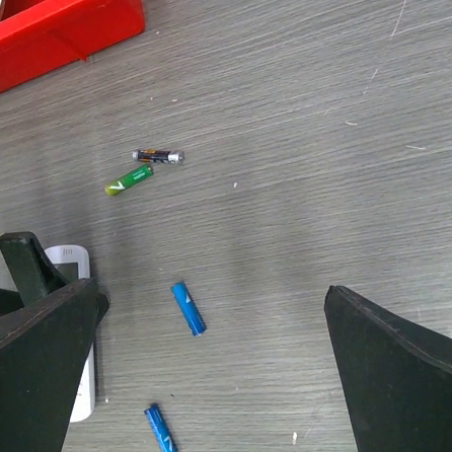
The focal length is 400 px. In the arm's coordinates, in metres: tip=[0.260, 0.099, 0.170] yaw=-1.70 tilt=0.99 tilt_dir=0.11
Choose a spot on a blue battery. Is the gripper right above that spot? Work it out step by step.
Blue battery: pixel (180, 293)
Going straight down, the gripper lands at: (284, 282)
Offset right in the picture ~ -0.079 m
Offset up in the picture ~ -0.009 m
Picture right, in the arm's axes = (cos(yaw), sin(yaw)) = (cos(-1.70), sin(-1.70)) = (-0.129, -0.992)
Picture up, in the arm's axes = (-sin(yaw), cos(yaw)) = (0.992, -0.129)
Move = offset right * picture right + offset up * picture up = -0.079 * (-0.129, -0.992) + (-0.009) * (0.992, -0.129) = (0.001, 0.080) m
New position = tip + move = (0.260, 0.099) + (0.001, 0.080) = (0.261, 0.179) m
Length of the move = sqrt(0.001**2 + 0.080**2) = 0.080 m
Lined up (within 0.02 m)? 0.080 >= 0.02, so no
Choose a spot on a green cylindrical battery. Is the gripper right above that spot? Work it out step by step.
Green cylindrical battery: pixel (136, 176)
Going straight down, the gripper lands at: (284, 282)
Offset right in the picture ~ -0.119 m
Offset up in the picture ~ 0.085 m
Picture right, in the arm's axes = (cos(yaw), sin(yaw)) = (cos(-1.70), sin(-1.70)) = (-0.129, -0.992)
Picture up, in the arm's axes = (-sin(yaw), cos(yaw)) = (0.992, -0.129)
Move = offset right * picture right + offset up * picture up = -0.119 * (-0.129, -0.992) + 0.085 * (0.992, -0.129) = (0.100, 0.107) m
New position = tip + move = (0.260, 0.099) + (0.100, 0.107) = (0.360, 0.206) m
Length of the move = sqrt(0.100**2 + 0.107**2) = 0.146 m
Lined up (within 0.02 m)? 0.146 >= 0.02, so no
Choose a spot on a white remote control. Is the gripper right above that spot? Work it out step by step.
White remote control: pixel (70, 258)
Going straight down, the gripper lands at: (284, 282)
Offset right in the picture ~ -0.174 m
Offset up in the picture ~ 0.018 m
Picture right, in the arm's axes = (cos(yaw), sin(yaw)) = (cos(-1.70), sin(-1.70)) = (-0.129, -0.992)
Picture up, in the arm's axes = (-sin(yaw), cos(yaw)) = (0.992, -0.129)
Move = offset right * picture right + offset up * picture up = -0.174 * (-0.129, -0.992) + 0.018 * (0.992, -0.129) = (0.040, 0.170) m
New position = tip + move = (0.260, 0.099) + (0.040, 0.170) = (0.300, 0.269) m
Length of the move = sqrt(0.040**2 + 0.170**2) = 0.175 m
Lined up (within 0.02 m)? 0.175 >= 0.02, so no
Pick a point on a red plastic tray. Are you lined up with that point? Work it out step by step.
Red plastic tray: pixel (39, 35)
Going straight down, the gripper lands at: (284, 282)
Offset right in the picture ~ -0.175 m
Offset up in the picture ~ 0.187 m
Picture right, in the arm's axes = (cos(yaw), sin(yaw)) = (cos(-1.70), sin(-1.70)) = (-0.129, -0.992)
Picture up, in the arm's axes = (-sin(yaw), cos(yaw)) = (0.992, -0.129)
Move = offset right * picture right + offset up * picture up = -0.175 * (-0.129, -0.992) + 0.187 * (0.992, -0.129) = (0.208, 0.149) m
New position = tip + move = (0.260, 0.099) + (0.208, 0.149) = (0.468, 0.248) m
Length of the move = sqrt(0.208**2 + 0.149**2) = 0.256 m
Lined up (within 0.02 m)? 0.256 >= 0.02, so no
